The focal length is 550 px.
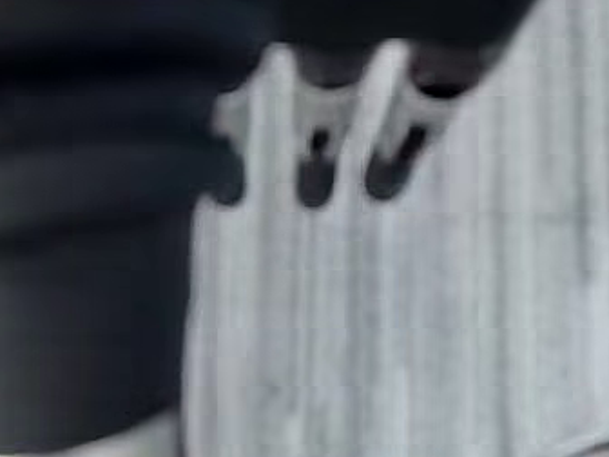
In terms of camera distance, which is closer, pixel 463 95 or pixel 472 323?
pixel 463 95

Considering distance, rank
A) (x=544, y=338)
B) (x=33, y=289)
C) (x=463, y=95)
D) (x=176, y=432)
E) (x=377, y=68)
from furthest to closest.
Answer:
(x=377, y=68) → (x=544, y=338) → (x=463, y=95) → (x=176, y=432) → (x=33, y=289)

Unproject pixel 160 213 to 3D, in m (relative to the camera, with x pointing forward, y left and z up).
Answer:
(0.104, 0.028, 0.003)

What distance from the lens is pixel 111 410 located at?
11.2 centimetres

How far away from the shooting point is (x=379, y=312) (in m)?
0.580

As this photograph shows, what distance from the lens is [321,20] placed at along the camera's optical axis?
0.258 ft

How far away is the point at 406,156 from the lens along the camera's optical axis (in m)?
0.187

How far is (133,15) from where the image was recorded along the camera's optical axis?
67mm

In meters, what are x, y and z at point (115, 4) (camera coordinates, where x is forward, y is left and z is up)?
(0.078, 0.026, 0.030)

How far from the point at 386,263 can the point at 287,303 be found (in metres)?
0.116

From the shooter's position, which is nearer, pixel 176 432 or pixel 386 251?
pixel 176 432

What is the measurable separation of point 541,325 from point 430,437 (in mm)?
148

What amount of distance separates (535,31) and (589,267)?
25.5 cm

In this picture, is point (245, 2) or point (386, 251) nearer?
point (245, 2)

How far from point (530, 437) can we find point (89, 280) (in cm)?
50.8

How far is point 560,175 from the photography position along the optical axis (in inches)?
22.91

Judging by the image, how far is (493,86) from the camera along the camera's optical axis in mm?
632

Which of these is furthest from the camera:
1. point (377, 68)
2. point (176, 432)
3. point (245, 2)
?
point (377, 68)

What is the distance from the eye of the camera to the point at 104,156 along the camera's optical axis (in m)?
0.093

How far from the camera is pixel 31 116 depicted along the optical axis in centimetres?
9.1

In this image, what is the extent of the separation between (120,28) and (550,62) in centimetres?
63.1

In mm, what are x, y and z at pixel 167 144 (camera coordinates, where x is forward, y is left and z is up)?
(93, 23, 14)

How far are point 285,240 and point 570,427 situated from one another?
0.336 metres
